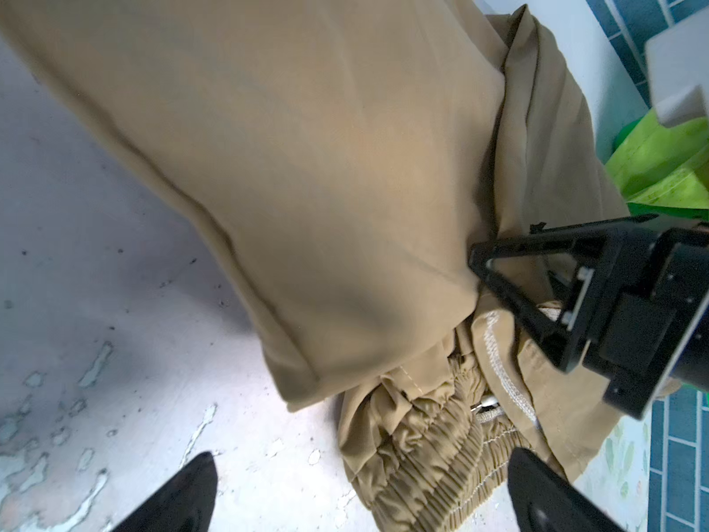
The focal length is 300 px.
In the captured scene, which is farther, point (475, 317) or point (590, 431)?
point (590, 431)

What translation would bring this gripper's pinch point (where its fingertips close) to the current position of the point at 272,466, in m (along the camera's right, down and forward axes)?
(-0.042, 0.035, 0.052)

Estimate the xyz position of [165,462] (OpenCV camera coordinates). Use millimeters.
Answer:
(-77, 76, 119)

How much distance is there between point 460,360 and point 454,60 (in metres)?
0.16

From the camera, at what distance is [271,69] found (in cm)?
12.0

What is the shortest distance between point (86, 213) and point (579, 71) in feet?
1.57

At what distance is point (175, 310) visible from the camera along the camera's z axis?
126 millimetres

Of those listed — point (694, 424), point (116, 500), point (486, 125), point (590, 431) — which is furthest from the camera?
point (694, 424)

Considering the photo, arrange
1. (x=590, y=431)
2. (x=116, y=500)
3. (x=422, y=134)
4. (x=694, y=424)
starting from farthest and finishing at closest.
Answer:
(x=694, y=424) → (x=590, y=431) → (x=422, y=134) → (x=116, y=500)

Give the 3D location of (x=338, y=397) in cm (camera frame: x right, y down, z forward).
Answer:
(-0.9, 7.0, 16.4)

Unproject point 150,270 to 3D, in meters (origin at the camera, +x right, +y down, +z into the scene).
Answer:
(-0.082, 0.002, 0.122)

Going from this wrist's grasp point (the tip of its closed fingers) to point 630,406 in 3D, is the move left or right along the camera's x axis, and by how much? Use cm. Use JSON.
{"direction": "right", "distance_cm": 10.4}

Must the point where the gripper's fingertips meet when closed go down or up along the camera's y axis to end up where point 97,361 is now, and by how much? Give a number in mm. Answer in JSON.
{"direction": "up", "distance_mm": 24}

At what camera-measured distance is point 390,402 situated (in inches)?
5.93

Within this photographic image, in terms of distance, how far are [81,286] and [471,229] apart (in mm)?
185

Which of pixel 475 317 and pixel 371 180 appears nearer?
pixel 371 180

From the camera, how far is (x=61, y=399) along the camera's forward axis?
0.11 m

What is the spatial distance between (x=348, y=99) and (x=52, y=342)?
14.0 cm

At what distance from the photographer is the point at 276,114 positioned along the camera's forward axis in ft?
0.40

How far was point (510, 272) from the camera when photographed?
17.1cm

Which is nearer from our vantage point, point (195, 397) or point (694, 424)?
point (195, 397)

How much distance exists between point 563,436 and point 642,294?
15.7 cm

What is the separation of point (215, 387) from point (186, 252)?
0.06m

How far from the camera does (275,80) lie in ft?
0.40

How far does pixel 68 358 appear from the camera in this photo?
0.353 ft

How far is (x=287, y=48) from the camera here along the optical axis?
122 mm

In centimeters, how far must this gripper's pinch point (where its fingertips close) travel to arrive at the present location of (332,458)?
8.4
